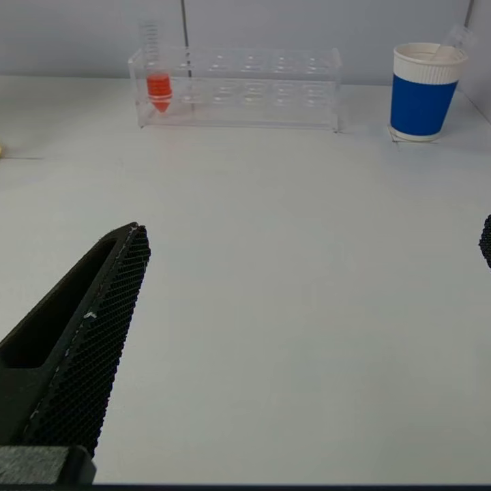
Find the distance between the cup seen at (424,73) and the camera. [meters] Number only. 0.451
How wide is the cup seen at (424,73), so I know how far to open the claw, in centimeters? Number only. 6.3
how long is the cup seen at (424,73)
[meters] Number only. 0.109
